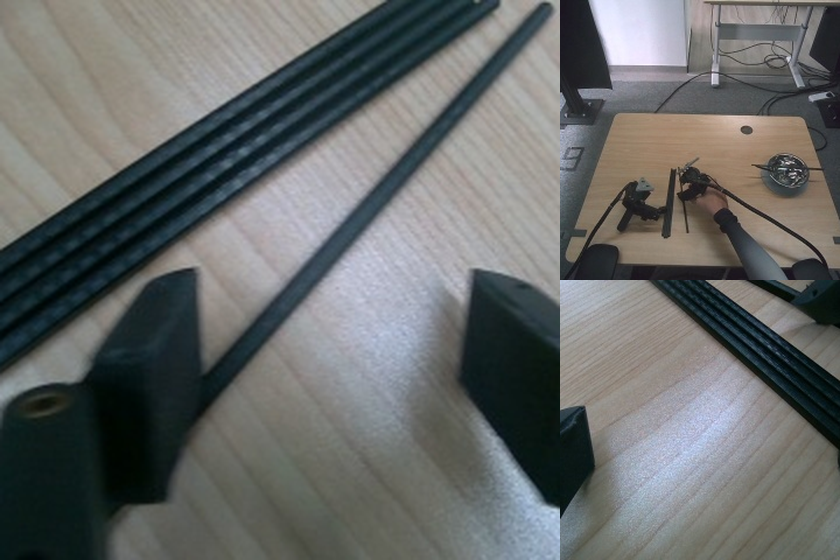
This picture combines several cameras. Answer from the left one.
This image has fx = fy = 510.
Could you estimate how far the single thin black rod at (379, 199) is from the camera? approximately 115 millimeters
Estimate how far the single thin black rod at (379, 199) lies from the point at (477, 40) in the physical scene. approximately 51 millimeters
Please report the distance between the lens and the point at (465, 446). approximately 102 millimeters
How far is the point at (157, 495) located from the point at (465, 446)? approximately 63 millimeters
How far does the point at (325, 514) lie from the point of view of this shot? approximately 99 millimeters
